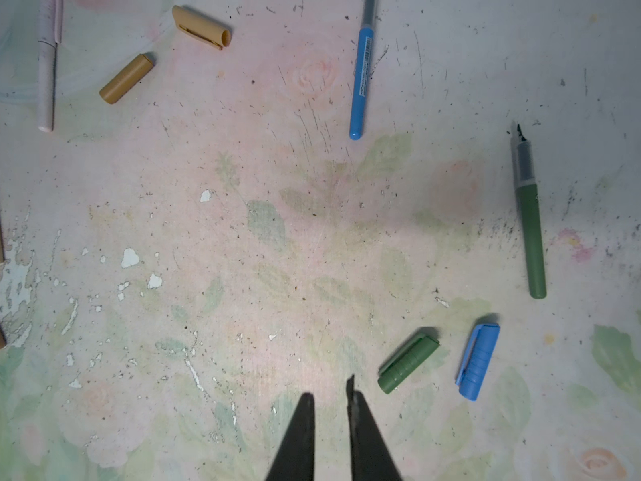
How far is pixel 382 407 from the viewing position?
225 millimetres

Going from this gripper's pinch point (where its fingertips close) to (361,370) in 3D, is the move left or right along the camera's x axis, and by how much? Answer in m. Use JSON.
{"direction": "right", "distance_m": 0.034}

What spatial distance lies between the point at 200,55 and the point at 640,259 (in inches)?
15.52

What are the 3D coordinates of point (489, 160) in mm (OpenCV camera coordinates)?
(133, -59, 212)

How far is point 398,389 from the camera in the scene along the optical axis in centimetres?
22.2

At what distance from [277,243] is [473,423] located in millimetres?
214

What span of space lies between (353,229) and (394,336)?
9.1 cm

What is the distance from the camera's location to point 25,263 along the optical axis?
0.991ft

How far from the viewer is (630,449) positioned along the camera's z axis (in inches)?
7.42

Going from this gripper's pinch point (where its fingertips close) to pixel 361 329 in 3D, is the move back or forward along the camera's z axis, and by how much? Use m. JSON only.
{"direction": "forward", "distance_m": 0.137}

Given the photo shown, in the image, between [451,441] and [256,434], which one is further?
[256,434]

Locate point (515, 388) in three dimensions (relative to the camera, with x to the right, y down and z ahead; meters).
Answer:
(0.154, 0.109, 0.205)

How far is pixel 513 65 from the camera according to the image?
0.210m

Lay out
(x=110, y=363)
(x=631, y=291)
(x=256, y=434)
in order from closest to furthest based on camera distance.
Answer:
(x=631, y=291), (x=256, y=434), (x=110, y=363)

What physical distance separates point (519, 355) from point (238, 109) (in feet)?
1.005

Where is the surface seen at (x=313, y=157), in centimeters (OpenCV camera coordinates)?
(-0.5, -6.7, 24.0)

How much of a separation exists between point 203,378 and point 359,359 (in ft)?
0.498

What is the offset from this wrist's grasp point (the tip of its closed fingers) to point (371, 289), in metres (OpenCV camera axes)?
(0.042, -0.015, 0.136)

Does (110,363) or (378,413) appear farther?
(110,363)

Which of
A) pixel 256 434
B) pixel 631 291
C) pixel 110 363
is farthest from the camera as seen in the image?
pixel 110 363

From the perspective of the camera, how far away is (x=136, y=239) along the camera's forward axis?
275 millimetres

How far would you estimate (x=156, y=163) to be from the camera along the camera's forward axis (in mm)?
271

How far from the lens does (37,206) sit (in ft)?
0.982

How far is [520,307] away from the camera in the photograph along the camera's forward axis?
0.205 metres

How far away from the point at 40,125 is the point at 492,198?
435 millimetres

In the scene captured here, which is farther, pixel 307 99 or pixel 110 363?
pixel 110 363

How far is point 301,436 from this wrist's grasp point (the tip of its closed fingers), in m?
0.023
